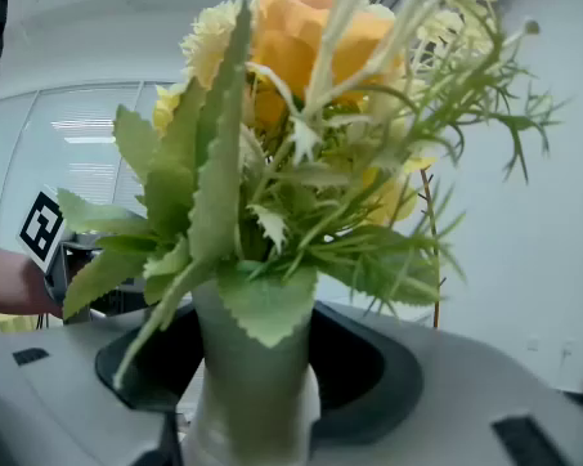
**From where the camera sits, does pixel (81, 164) lie nearer than pixel (173, 53)? Return a boolean.**
true

**Need depth of pixel (143, 75) from the camera. Give it in metres. No need to be exact. Digits only.**
1.06

**Checking: how far is pixel (101, 111) from my camera right now (metres)? No need to be exact. Digits only.**
0.96

**Work out how far pixel (173, 53) is from pixel (126, 191). Give it in metres. No need to be exact. Digits only.**
1.37

**What is the Euclidean distance between pixel (101, 111) and pixel (81, 164) (metres)? No need to be exact. Digits only.**
0.51

**What is the distance between the camera and pixel (77, 186) (metres)? No need to be exact. Digits only.**
0.94

